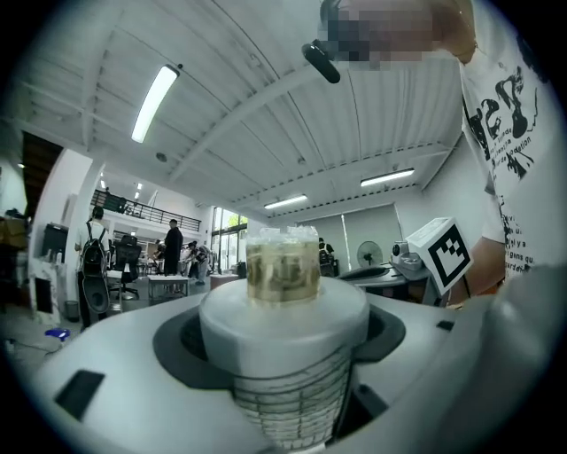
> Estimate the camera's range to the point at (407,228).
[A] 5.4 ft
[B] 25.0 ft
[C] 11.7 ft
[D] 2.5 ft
C
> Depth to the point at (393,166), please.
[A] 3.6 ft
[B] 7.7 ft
B
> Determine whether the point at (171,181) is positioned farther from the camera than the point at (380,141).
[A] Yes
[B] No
A
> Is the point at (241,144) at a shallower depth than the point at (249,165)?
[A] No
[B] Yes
B
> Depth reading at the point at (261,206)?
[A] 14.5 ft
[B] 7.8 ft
A
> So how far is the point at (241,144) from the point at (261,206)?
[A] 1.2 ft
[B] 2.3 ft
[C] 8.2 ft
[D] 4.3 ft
C
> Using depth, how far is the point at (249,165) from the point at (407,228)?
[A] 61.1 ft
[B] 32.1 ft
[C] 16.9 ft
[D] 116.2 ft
C
